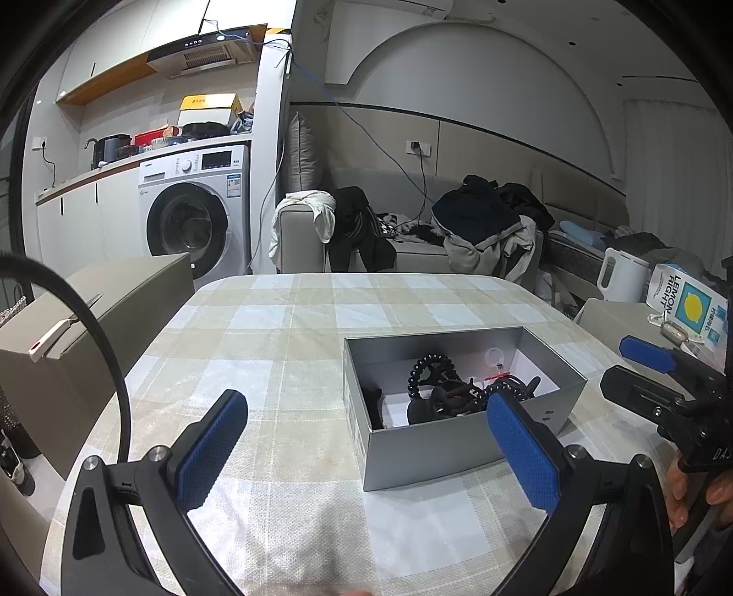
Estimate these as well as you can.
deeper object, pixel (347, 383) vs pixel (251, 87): Pixel (251, 87)
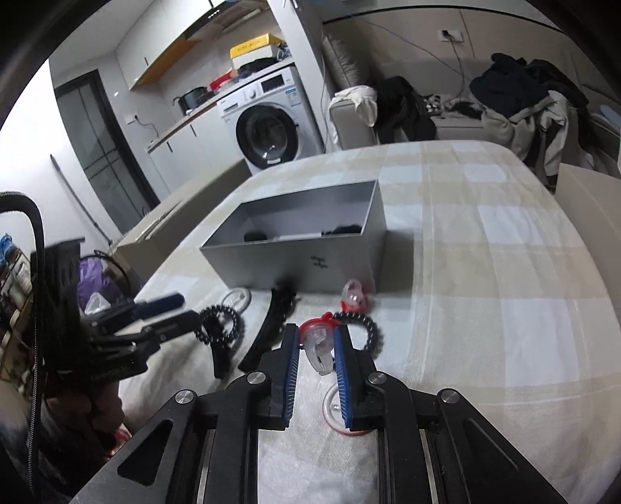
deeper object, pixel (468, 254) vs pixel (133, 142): Pixel (133, 142)
